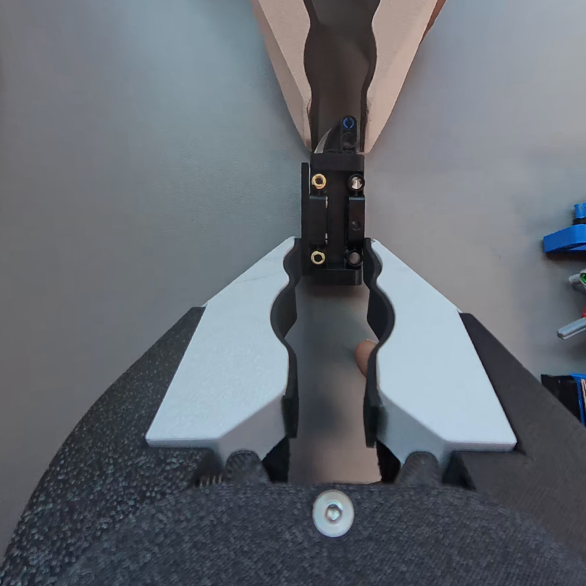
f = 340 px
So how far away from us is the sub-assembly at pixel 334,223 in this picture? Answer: around 0.148 m
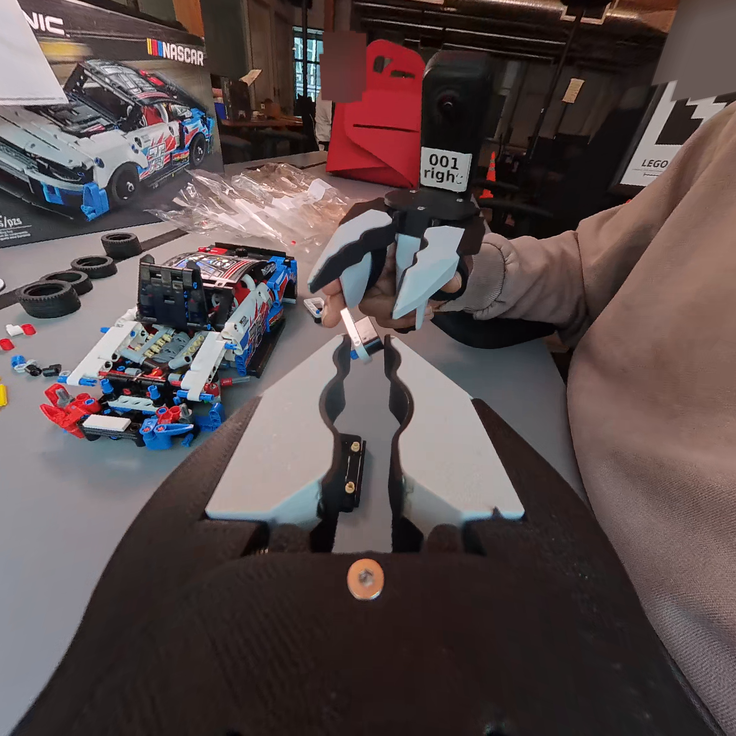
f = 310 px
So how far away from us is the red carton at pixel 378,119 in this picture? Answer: around 0.855 m
